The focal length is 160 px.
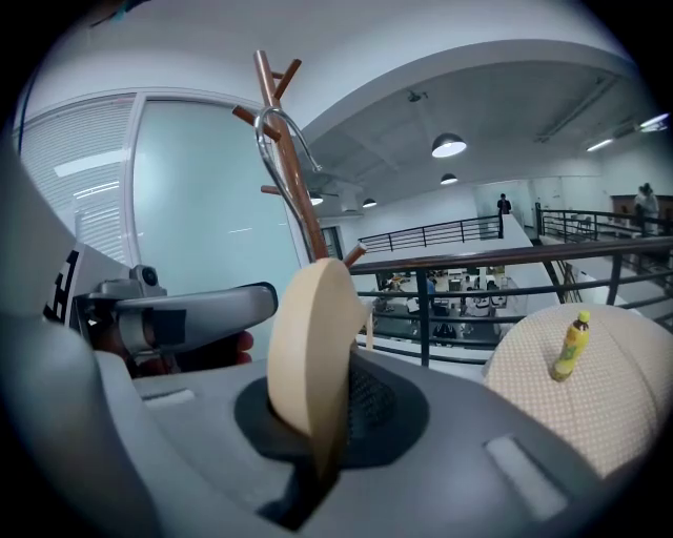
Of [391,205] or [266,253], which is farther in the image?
[391,205]

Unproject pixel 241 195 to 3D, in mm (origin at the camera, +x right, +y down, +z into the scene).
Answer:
(-596, -444, 850)

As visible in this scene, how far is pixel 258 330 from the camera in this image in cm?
88.6

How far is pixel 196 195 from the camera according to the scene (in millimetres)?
644

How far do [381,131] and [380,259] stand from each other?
5.751 metres

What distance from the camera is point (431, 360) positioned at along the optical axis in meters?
1.145

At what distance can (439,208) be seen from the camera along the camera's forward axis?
5719 millimetres

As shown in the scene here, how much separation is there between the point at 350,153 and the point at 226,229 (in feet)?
15.255

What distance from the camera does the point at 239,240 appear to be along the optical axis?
843mm

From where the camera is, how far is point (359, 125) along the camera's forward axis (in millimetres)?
2950

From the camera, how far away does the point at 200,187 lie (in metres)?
0.658

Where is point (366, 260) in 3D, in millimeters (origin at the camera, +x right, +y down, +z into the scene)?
(1566, -392, 8466)

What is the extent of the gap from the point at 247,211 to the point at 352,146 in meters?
4.257

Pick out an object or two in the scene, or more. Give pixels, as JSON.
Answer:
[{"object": "yellow bottle", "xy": [569, 345]}, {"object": "pale wooden clothes hanger", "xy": [310, 352]}, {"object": "black railing", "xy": [504, 263]}, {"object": "beige beanbag", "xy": [599, 399]}, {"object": "brown coat rack", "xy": [308, 214]}]

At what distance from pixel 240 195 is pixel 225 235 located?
0.272 m

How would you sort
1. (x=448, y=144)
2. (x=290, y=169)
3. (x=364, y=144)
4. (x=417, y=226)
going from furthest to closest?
(x=417, y=226) → (x=364, y=144) → (x=448, y=144) → (x=290, y=169)

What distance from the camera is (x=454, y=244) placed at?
18.906ft

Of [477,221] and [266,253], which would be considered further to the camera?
[477,221]
